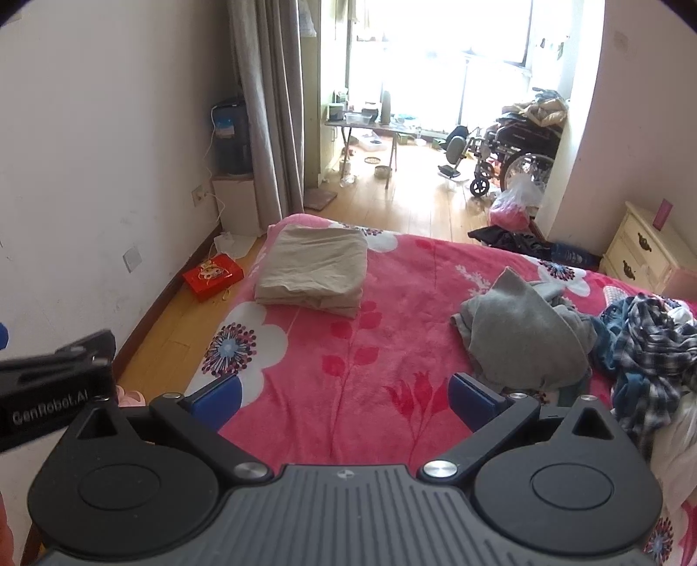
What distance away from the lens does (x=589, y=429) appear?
0.065m

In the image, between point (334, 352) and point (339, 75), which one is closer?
point (334, 352)

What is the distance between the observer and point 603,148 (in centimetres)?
114.8

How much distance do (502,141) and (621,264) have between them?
1.110m

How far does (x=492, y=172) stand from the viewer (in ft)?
6.829

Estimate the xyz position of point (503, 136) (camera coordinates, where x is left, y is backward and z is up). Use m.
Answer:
(-1.034, -1.764, 1.057)

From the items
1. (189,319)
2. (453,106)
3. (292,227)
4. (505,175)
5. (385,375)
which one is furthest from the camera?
(453,106)

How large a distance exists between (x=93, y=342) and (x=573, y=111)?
6.755 feet

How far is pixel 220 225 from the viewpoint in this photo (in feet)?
5.512

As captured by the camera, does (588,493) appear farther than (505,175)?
No

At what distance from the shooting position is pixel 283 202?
166.0 centimetres

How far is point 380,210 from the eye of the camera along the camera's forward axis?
1.973m

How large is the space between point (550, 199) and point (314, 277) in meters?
1.636

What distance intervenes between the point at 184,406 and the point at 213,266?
4.919ft

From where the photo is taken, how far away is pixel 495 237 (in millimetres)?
1224

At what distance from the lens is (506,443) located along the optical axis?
6.5 centimetres

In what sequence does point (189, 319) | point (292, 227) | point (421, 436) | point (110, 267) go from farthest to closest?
1. point (189, 319)
2. point (110, 267)
3. point (292, 227)
4. point (421, 436)

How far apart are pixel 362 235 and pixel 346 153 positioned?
69.71 inches

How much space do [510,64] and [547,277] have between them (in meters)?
2.808

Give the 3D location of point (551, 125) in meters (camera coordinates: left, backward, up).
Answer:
(-1.238, -1.462, 1.035)

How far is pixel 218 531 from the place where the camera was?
0.039m

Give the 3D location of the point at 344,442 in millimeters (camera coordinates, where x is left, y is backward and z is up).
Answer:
(5, -479, -235)
